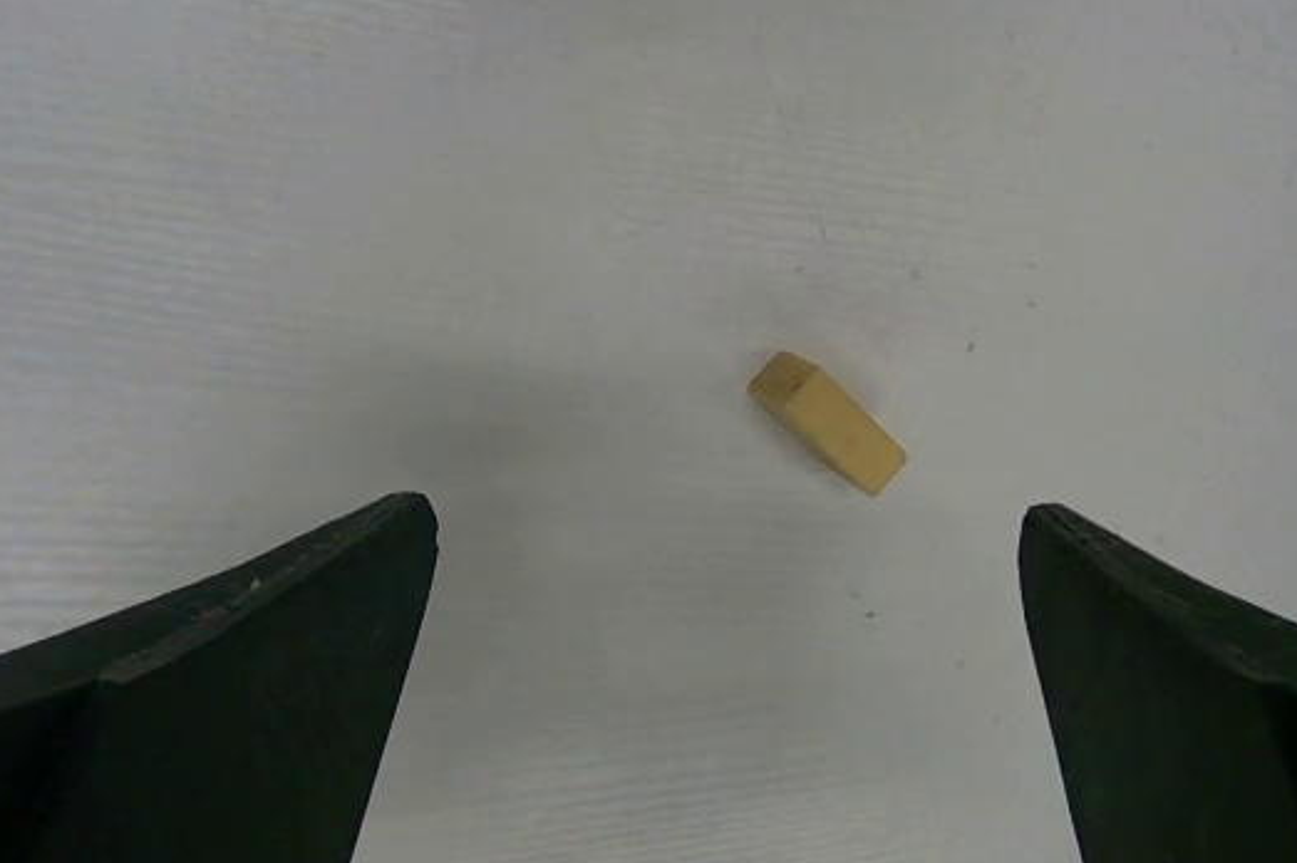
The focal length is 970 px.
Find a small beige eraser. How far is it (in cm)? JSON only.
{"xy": [792, 385], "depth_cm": 20.7}
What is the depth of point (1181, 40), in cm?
24.3
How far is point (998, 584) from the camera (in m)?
0.261
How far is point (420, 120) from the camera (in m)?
0.181
